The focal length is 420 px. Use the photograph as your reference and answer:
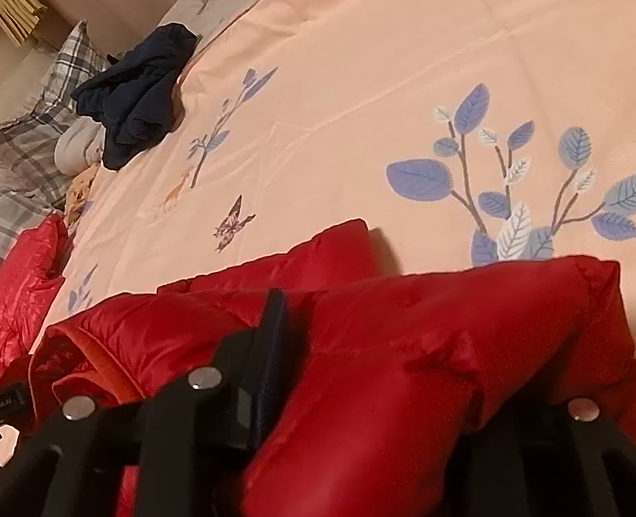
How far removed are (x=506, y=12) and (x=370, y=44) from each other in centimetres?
15.8

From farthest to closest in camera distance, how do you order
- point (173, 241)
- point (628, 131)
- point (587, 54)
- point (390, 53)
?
point (173, 241) → point (390, 53) → point (587, 54) → point (628, 131)

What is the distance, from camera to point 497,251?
0.610ft

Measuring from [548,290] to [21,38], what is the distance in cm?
198.9

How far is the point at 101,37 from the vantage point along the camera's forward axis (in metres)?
1.403

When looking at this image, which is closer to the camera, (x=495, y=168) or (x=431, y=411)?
(x=431, y=411)

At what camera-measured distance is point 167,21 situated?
1117 mm

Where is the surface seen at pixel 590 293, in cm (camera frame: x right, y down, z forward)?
(6.2, 1.0, 8.1)

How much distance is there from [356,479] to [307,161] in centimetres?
30.8

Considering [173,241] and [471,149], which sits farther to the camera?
[173,241]

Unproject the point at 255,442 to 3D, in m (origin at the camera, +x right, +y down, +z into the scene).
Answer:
(-0.012, 0.034, 0.072)

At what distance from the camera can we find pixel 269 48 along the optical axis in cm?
57.6

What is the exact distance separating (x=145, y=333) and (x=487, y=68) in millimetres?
263

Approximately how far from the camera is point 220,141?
50.6 centimetres

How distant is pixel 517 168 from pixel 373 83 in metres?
0.188

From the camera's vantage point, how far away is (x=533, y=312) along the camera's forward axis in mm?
75

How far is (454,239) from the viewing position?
20.7 cm

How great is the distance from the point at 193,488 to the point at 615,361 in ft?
0.312

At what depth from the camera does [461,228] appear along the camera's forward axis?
0.680 feet

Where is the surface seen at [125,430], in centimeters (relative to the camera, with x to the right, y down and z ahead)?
(-3.9, 3.7, 7.5)

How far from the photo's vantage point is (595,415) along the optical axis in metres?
0.069

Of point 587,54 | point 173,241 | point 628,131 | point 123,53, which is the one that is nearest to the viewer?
point 628,131

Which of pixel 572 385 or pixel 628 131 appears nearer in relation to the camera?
pixel 572 385
